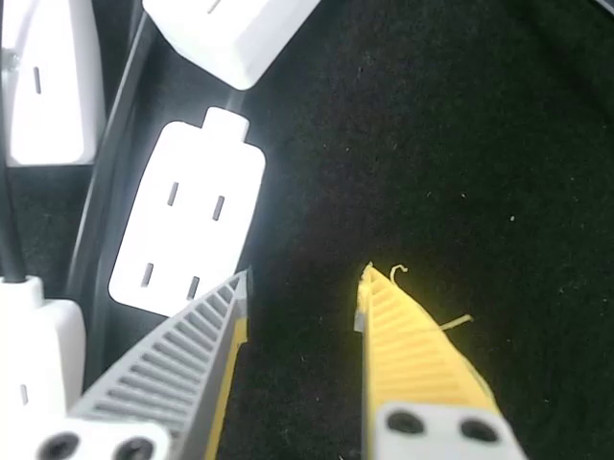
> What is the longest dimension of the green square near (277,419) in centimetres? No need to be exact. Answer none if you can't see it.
none
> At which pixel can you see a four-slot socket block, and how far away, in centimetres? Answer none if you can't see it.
(187,234), 11 cm
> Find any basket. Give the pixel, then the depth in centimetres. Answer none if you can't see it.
none
